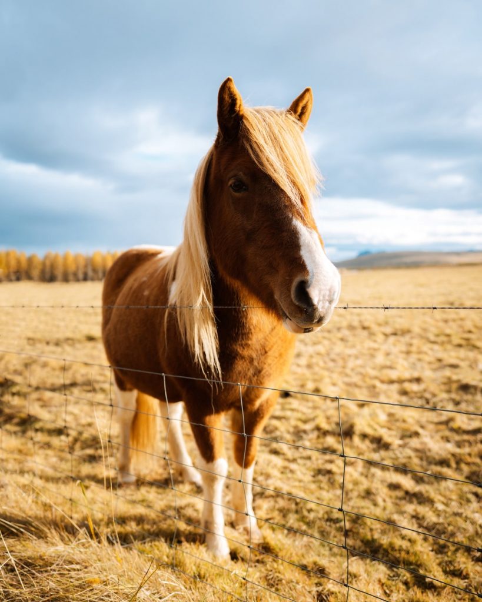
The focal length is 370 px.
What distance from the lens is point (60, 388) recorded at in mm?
6699

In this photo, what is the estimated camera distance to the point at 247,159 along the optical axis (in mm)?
1952

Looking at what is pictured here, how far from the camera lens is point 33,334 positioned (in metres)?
12.2

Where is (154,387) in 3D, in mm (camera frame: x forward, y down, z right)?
(2936, 685, -687)

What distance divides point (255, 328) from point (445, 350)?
7.65 metres

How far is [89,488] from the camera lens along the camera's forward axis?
11.5ft

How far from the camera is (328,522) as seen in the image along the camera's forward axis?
305cm

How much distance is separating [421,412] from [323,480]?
7.59ft

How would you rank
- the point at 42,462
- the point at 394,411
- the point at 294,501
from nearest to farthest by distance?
the point at 294,501 < the point at 42,462 < the point at 394,411

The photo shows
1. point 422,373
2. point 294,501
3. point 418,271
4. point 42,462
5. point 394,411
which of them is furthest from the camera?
point 418,271

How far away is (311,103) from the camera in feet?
7.41

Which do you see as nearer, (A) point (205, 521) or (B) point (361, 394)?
(A) point (205, 521)

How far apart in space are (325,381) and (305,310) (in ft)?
18.0

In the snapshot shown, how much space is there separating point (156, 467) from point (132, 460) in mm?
334

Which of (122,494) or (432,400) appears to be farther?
(432,400)

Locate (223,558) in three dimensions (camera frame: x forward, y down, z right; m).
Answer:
(2.54, 1.77, -0.12)

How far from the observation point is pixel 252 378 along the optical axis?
94.6 inches

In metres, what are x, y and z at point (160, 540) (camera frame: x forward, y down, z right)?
(2.78, 1.80, -0.61)

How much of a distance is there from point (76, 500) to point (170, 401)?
127cm

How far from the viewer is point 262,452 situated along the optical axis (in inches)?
164

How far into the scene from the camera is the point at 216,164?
2156 mm

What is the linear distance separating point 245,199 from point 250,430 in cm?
164

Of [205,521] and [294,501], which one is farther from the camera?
[294,501]
